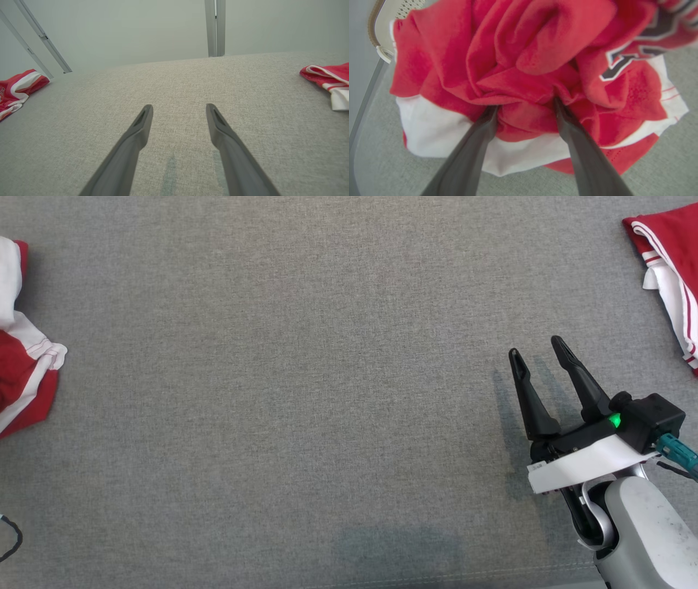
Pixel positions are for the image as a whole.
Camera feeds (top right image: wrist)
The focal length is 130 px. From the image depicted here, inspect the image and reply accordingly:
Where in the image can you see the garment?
[526, 54]

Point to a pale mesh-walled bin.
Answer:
(382, 32)

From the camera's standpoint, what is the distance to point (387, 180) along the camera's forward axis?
104 mm
